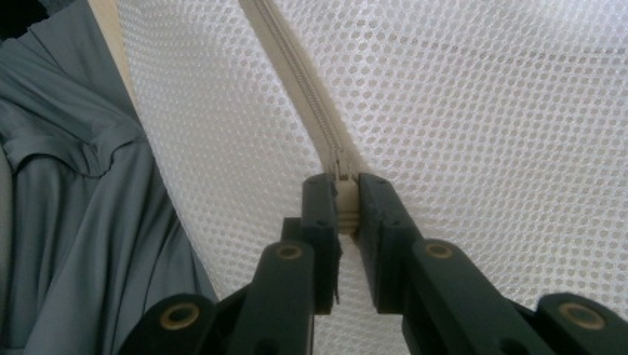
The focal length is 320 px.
Guess how far the grey cloth @ (73, 222) is from the lens. (in cm) 20.8 centimeters.
For this image, determine the depth of the point at (37, 163). (in cm) 20.7 centimeters.
Distance from camera: which is greater, the point at (548, 221) or the point at (48, 258)? The point at (48, 258).
Compared with the point at (45, 195), is the point at (251, 90) closer to the camera? Return a boolean. True
What distance is there between the grey cloth @ (73, 222) and the point at (48, 258) in cm? 2.6 centimeters.
